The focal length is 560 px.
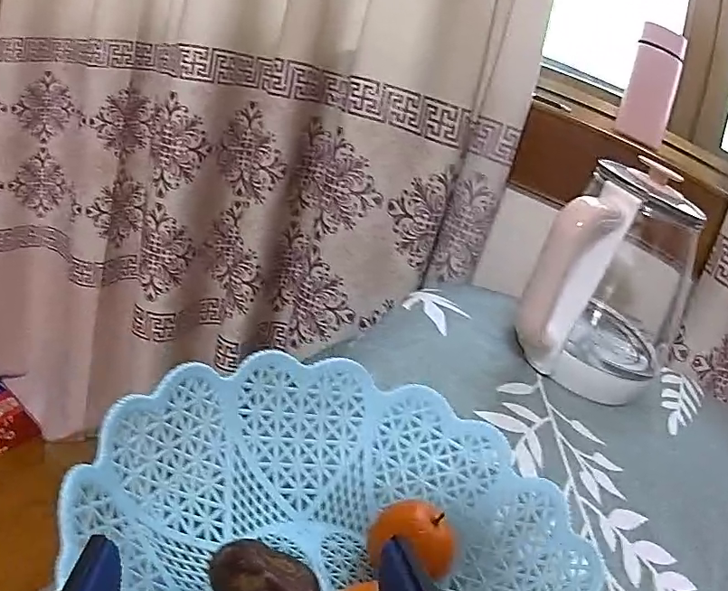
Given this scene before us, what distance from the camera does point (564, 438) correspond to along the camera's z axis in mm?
378

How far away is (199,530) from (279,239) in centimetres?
58.3

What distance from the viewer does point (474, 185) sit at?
2.206ft

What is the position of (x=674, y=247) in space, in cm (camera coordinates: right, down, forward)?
(26.8, -5.3, 42.6)

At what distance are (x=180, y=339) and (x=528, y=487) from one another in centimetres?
69.4

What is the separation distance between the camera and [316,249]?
73.5 centimetres

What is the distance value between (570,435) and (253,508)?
25.5 centimetres

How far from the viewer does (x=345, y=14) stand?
641mm

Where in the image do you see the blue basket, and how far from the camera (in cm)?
(213, 431), 22.7 cm

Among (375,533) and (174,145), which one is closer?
(375,533)

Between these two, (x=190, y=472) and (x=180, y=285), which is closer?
(x=190, y=472)

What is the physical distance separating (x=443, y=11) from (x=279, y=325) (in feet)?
1.60

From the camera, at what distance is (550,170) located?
658 mm

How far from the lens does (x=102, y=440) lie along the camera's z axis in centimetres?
17.0

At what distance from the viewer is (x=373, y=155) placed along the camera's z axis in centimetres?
67.3

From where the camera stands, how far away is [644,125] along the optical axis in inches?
24.27

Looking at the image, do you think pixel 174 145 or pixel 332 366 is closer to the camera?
pixel 332 366

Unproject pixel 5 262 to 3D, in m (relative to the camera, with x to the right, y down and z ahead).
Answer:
(-0.729, -0.099, 0.986)
